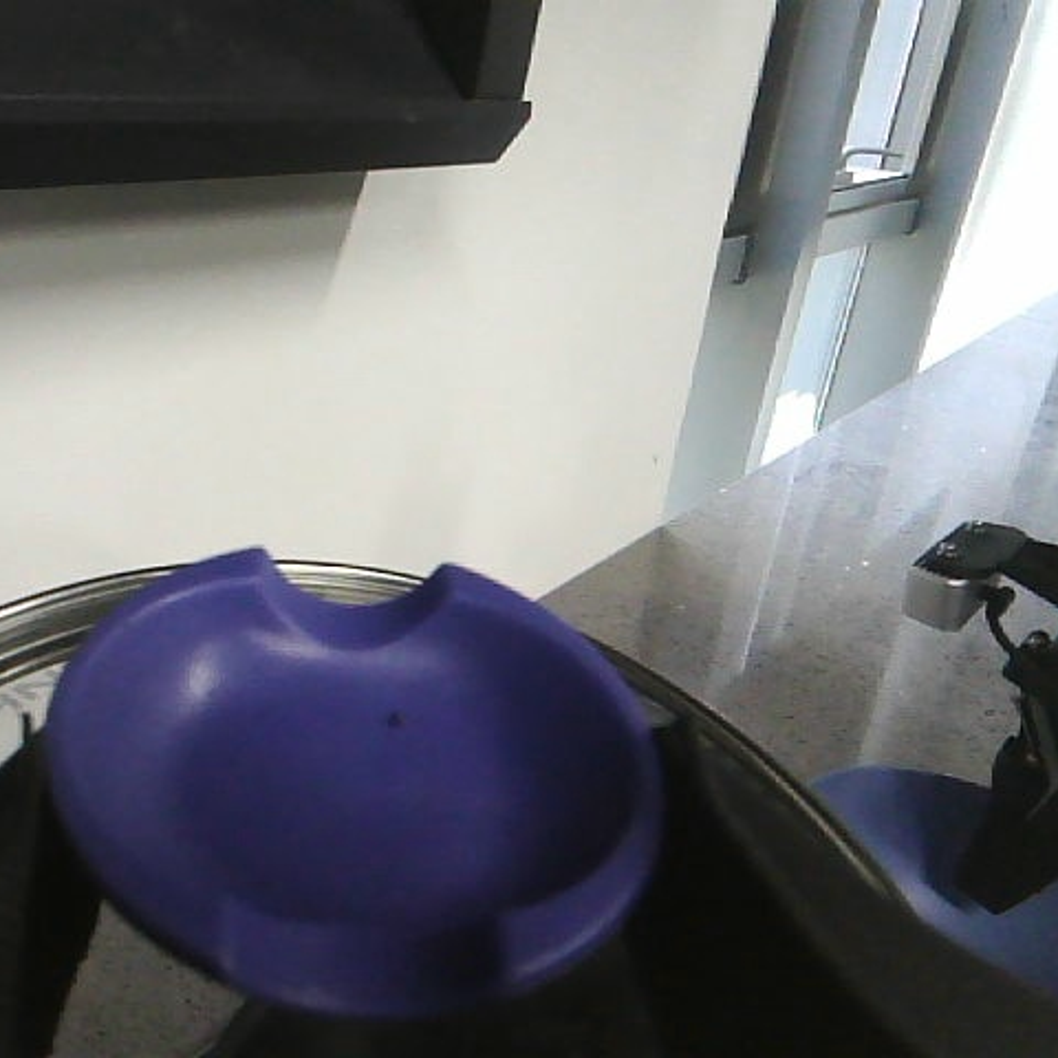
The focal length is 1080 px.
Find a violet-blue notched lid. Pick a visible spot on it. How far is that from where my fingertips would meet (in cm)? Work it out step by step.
Where the fingertips would meet: pixel (367, 794), depth ~ 11.6 cm
Violet-blue notched lid: pixel (386, 810), depth ~ 11.0 cm
Forward = object depth - fingertip depth = 11.0 - 11.6 = -0.6 cm
Right of the fingertips ~ 0.2 cm
Down from the fingertips ~ 0.0 cm
Distance = sqrt(forward**2 + right**2 + down**2) = sqrt((-0.6)**2 + 0.2**2 + 0.0**2) = 0.6 cm
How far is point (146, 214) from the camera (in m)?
0.379
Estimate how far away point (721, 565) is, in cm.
77.4
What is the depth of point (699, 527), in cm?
82.9
